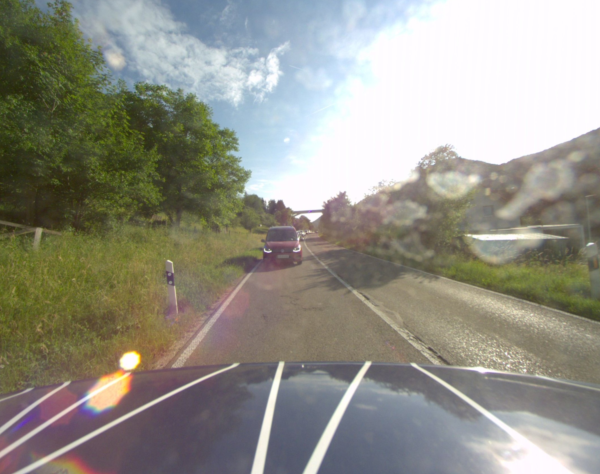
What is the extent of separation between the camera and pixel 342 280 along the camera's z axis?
8415 millimetres

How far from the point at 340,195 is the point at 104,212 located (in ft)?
141

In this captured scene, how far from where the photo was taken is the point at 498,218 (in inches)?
1226

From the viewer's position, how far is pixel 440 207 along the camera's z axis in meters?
14.4

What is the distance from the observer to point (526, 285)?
20.5 feet

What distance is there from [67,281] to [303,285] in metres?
5.72

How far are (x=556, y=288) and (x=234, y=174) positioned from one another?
65.0 feet

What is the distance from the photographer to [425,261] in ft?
34.1

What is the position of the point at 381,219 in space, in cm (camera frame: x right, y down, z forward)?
(607, -130, 1984)

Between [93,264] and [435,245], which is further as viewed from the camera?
[435,245]

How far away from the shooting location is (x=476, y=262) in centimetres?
1063

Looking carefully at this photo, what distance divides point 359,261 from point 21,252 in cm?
1223

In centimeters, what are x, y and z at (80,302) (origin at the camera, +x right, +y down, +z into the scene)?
(-389, 116, 428)

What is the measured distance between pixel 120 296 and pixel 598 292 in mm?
9491

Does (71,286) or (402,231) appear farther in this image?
(402,231)

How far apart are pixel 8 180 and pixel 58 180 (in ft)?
4.96

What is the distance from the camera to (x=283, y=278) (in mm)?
9015

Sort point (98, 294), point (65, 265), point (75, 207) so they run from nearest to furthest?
1. point (98, 294)
2. point (65, 265)
3. point (75, 207)

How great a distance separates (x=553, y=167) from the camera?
112 feet

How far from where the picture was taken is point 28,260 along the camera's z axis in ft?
16.9

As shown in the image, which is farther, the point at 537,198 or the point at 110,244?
the point at 537,198

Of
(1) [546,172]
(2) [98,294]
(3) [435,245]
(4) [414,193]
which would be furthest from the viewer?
(1) [546,172]

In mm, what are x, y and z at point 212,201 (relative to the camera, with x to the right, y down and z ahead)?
(-6399, -2581, 18219)
